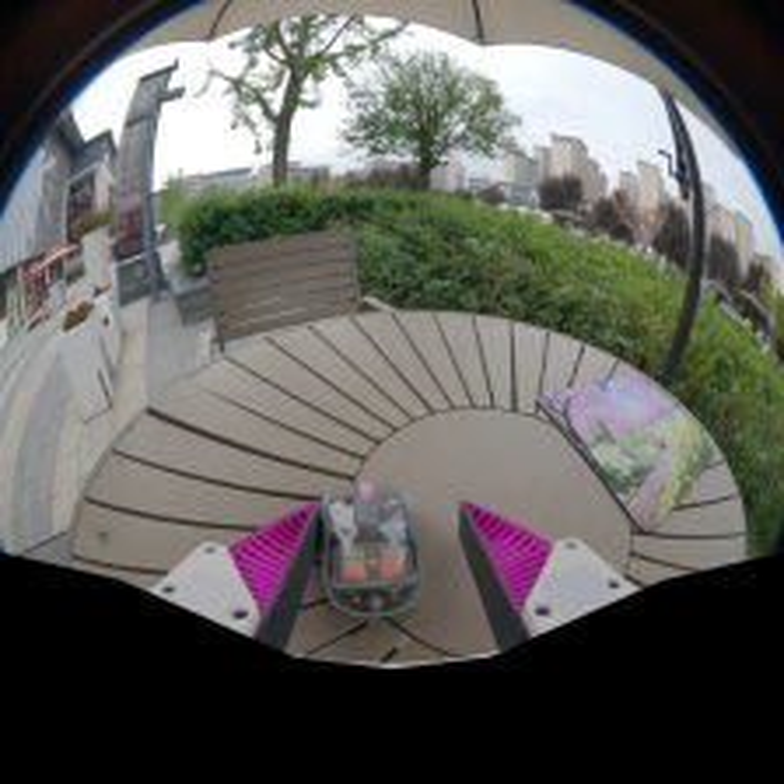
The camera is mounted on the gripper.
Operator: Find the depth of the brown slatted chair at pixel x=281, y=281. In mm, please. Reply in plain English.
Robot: 869 millimetres from the camera.
